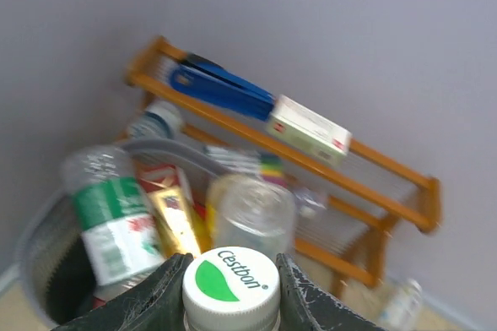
**Question:** If a scanner bar swept this photo starting at its right side, which would it pass over sooner, the bottle at (120, 237) or the blue stapler at (199, 78)?
**Answer:** The blue stapler

**Question:** Splitting the image with a vertical line between the blue stapler at (199, 78) and the bottle at (120, 237), is the blue stapler at (199, 78) in the left or right part?
**Answer:** Right

**Question:** In a top-to-bottom list of what's in the photo, would the blue stapler at (199, 78) be placed ahead of the bottle at (120, 237)?
**Answer:** Yes

**Question:** Which wording, farther from or closer to, turns 'the blue stapler at (199, 78) is ___ the lens than the bottle at (120, 237)' into an incorrect statement?
**Answer:** Closer to

**Question:** If you push the grey bin at (50, 254) toward the centre of the photo, on which side of it are you, left or right?
**Answer:** Left

**Question:** If the bottle at (120, 237) and the blue stapler at (199, 78) were towed in a line straight toward the camera, would the blue stapler at (199, 78) be in front?
**Answer:** No

